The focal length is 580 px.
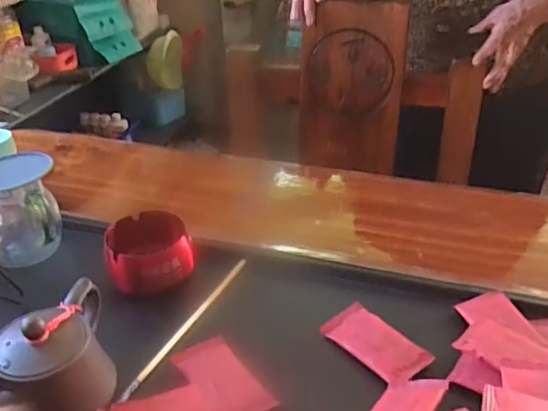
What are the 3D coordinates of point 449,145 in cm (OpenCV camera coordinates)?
(29.0, -9.9, 96.1)

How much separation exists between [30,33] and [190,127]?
754mm

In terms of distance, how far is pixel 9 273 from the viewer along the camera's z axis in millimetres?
554

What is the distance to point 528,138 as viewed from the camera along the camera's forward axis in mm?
1035

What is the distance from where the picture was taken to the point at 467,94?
2.965 ft

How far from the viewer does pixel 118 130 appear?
195.8 cm

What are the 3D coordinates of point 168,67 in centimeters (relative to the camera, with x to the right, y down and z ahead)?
(-37.2, -48.6, 204.3)

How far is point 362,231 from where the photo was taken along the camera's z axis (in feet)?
2.106

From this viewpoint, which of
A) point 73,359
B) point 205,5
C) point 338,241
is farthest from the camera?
point 205,5

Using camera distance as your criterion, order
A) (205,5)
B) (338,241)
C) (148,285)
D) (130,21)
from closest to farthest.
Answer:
(148,285), (338,241), (130,21), (205,5)

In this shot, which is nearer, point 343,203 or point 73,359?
point 73,359

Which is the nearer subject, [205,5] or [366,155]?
[366,155]

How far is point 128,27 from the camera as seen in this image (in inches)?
74.66

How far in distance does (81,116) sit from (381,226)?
5.317 feet

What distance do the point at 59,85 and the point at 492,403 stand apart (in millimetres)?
1576

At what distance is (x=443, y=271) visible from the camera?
1.918 ft

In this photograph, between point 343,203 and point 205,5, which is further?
point 205,5

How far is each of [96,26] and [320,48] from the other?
1.083 metres

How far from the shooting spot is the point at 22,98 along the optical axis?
153.6 cm

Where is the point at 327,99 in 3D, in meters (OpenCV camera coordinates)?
(0.088, -0.175, 0.956)

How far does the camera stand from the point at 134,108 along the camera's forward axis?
210.0 cm

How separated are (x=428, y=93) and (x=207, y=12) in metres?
1.396

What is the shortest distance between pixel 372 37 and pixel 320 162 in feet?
0.723
